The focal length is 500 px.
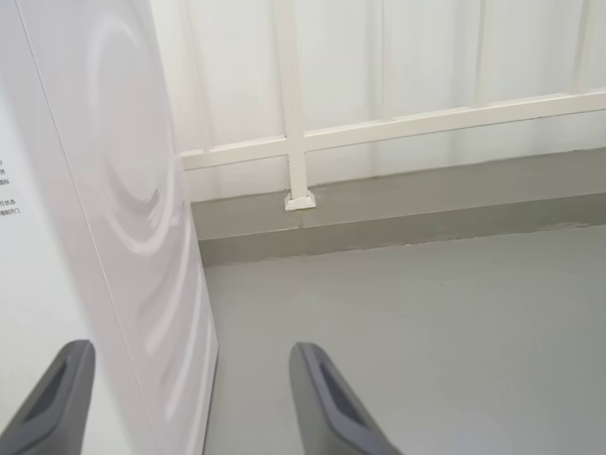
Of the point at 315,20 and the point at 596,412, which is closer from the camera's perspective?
the point at 596,412

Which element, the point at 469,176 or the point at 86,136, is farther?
the point at 469,176

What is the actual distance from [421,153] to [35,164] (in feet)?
3.996

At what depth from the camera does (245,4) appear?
3.895 ft

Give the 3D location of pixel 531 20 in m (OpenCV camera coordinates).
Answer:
(0.460, -0.422, 1.247)

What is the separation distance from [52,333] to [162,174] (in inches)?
13.05

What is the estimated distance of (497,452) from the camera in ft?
2.231

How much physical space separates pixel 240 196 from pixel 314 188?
0.651ft

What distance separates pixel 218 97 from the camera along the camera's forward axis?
4.114 ft

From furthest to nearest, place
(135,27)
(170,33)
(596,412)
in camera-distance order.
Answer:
1. (170,33)
2. (596,412)
3. (135,27)

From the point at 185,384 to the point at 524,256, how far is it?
2.688 feet

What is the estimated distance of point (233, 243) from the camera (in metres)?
1.210

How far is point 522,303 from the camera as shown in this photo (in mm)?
1003

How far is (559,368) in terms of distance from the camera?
83.2cm

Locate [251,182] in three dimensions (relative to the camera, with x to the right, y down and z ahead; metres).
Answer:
(-0.142, -0.122, 1.369)

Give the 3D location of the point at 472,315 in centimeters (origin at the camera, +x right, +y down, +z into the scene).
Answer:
(29.8, 16.2, 97.6)

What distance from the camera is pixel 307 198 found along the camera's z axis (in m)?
1.311

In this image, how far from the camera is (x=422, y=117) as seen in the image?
1290 millimetres

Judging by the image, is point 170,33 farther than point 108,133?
Yes

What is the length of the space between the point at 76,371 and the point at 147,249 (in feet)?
1.481

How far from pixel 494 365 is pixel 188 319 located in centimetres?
49.4

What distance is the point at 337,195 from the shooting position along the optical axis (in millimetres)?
1368

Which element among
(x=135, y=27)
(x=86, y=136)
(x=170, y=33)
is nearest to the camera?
(x=86, y=136)
